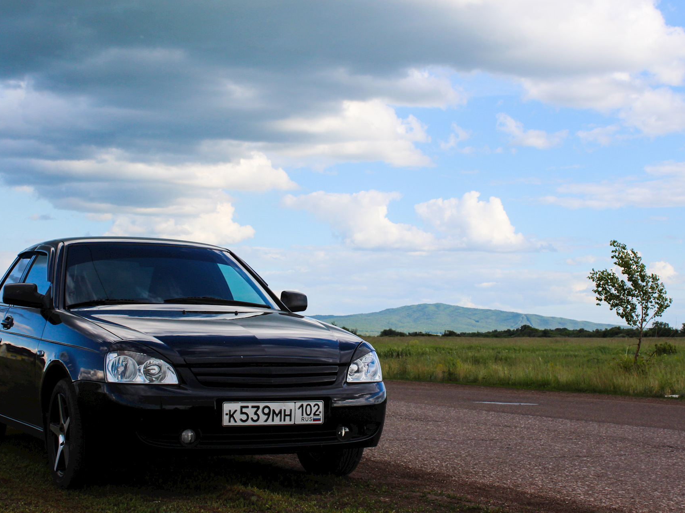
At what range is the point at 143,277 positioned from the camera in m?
5.81

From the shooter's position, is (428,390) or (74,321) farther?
(428,390)

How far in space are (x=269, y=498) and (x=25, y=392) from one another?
2.13m

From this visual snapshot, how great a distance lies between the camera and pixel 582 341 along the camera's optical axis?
227 feet

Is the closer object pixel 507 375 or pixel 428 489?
pixel 428 489

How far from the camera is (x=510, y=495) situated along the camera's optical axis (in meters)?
5.06

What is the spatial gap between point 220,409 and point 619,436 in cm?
562

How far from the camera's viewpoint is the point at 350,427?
4818 mm

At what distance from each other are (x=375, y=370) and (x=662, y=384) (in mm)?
13272

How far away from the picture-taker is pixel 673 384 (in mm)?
16122

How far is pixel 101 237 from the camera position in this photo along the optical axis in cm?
617

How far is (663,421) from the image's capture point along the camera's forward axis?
10.2m

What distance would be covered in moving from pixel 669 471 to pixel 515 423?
3328 millimetres

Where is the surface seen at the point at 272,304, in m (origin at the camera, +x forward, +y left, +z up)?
(6.22, 0.58, -0.40)

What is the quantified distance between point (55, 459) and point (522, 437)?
4992 mm

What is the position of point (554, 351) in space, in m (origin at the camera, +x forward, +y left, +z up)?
(51.61, -14.53, -6.53)

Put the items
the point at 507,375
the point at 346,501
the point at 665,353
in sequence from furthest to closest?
the point at 665,353, the point at 507,375, the point at 346,501

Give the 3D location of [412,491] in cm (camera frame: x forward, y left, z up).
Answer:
(508, -47, -159)

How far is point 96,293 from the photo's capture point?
218 inches

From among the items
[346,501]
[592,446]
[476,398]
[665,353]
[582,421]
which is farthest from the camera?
[665,353]

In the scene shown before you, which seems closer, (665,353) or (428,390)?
(428,390)

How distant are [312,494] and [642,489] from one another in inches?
94.5

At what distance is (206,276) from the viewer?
6153 millimetres
